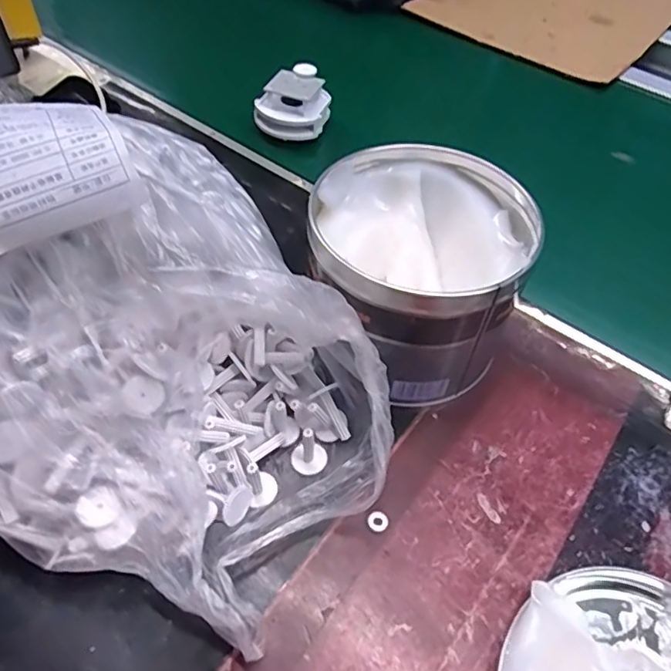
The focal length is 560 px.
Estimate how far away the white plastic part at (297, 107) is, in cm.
51.7
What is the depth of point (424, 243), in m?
0.292
